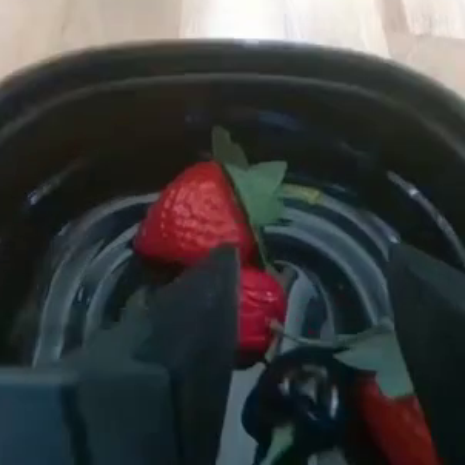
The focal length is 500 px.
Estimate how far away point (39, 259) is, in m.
0.132
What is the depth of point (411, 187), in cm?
14.9
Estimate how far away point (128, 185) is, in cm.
15.0
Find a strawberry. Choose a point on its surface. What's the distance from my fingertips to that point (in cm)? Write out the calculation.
Where the fingertips would meet: at (305, 275), depth ~ 10.9 cm
Strawberry: at (194, 222), depth ~ 13.9 cm
Ahead = object depth - fingertip depth = 13.9 - 10.9 = 3.0 cm
Right of the fingertips ~ -2.8 cm
Down from the fingertips ~ -1.0 cm
Total distance = sqrt(ahead**2 + right**2 + down**2) = sqrt(3.0**2 + (-2.8)**2 + (-1.0)**2) = 4.2 cm
